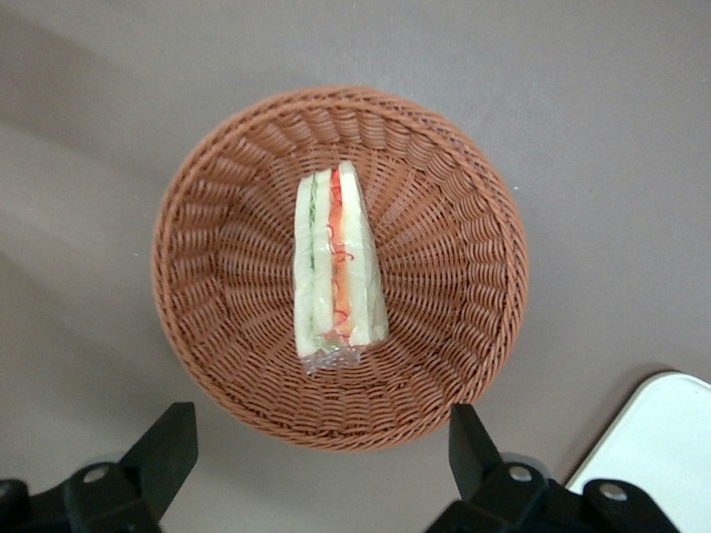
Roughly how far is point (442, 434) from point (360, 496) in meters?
0.112

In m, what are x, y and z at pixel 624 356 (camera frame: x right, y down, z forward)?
(0.243, 0.077, 0.391)

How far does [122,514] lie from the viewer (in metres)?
0.085

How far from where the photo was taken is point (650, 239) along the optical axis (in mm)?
364

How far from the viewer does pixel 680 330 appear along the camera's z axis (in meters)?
0.381

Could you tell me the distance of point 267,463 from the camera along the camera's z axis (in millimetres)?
443

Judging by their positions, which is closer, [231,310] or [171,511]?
[231,310]

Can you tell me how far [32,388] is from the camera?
1.439ft

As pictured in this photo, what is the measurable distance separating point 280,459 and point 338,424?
0.106 metres

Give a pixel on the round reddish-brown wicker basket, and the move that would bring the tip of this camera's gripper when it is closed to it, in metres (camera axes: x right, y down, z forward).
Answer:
(467, 211), offset (0.098, -0.100, 0.176)

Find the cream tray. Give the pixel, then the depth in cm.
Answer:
[656,445], 40.7 cm

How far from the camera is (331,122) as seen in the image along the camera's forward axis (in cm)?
32.2

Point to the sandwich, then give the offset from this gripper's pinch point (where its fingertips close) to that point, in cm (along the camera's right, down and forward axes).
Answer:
(338, 268), offset (-0.1, -5.5, 11.9)

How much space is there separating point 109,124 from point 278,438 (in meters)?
0.307

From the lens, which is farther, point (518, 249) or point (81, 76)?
point (81, 76)

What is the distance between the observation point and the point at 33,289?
16.22 inches

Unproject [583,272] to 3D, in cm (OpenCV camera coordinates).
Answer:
(19.7, 0.0, 37.5)

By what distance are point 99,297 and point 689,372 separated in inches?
21.80

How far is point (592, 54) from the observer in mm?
332

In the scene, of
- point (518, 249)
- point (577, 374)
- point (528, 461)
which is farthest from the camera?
point (528, 461)
